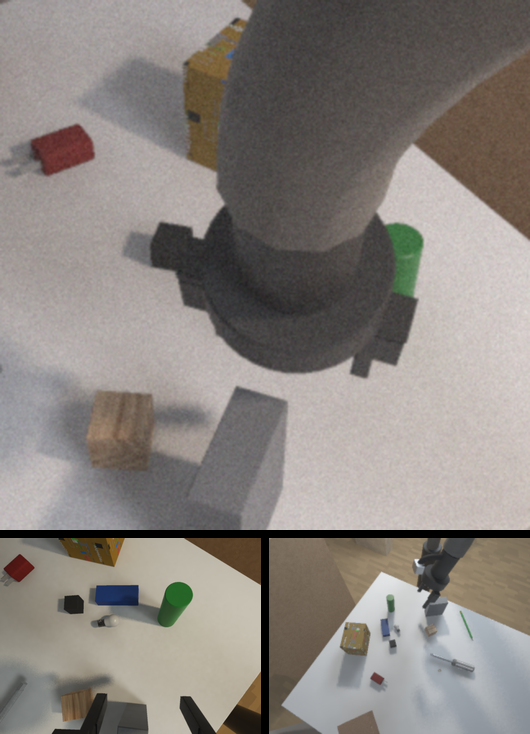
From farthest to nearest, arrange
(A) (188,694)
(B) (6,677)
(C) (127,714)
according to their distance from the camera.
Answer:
1. (B) (6,677)
2. (A) (188,694)
3. (C) (127,714)

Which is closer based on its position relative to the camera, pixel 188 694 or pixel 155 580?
pixel 188 694

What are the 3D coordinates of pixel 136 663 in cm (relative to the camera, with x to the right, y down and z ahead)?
(1.0, 4.1, 22.3)

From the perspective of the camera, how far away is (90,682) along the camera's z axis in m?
0.223

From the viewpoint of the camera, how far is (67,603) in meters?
0.227

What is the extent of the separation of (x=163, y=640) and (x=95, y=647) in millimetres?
107

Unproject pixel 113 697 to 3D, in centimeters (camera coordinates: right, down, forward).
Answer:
(-2.5, 9.0, 21.6)

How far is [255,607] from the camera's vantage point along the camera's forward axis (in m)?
0.224

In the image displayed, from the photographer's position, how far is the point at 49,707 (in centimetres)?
22.1

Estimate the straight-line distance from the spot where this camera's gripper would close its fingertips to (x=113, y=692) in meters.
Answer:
0.104

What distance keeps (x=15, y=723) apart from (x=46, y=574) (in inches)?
9.80

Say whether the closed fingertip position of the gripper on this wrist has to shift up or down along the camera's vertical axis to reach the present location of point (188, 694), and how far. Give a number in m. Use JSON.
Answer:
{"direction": "down", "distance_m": 0.028}

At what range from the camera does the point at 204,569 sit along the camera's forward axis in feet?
0.797

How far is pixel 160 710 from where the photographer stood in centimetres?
20.7

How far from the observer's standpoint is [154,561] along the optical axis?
25.3 cm

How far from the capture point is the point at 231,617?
0.735 ft

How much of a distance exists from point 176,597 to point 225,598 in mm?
131

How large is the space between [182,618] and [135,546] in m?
0.156

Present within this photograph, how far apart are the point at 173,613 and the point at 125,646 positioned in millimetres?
94

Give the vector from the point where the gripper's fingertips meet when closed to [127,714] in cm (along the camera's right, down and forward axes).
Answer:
(-1.4, 3.2, 3.8)

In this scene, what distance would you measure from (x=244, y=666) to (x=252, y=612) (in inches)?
3.33

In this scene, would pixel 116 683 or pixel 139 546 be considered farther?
pixel 139 546

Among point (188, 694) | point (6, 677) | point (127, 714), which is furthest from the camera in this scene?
point (6, 677)

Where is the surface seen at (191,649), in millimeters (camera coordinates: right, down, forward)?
(91, 20, 220)

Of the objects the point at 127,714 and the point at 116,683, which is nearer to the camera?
the point at 127,714

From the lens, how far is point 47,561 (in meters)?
0.272

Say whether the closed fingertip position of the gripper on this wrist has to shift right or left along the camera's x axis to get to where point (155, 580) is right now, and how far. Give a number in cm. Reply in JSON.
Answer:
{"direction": "right", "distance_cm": 3.2}
